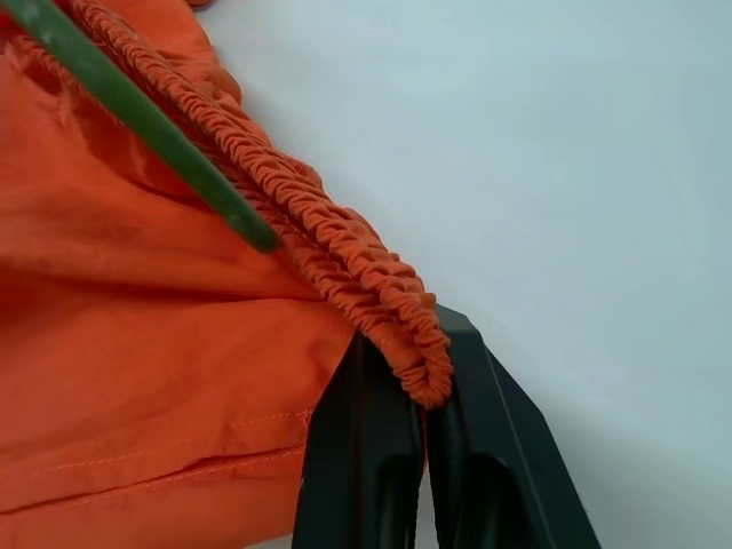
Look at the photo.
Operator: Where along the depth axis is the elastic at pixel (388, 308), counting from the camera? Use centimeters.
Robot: 6.6 cm
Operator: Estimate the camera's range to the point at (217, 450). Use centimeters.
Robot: 9.4 cm
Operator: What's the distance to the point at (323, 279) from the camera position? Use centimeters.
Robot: 7.3 cm
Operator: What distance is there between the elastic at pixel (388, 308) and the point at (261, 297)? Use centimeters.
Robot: 5.1 cm
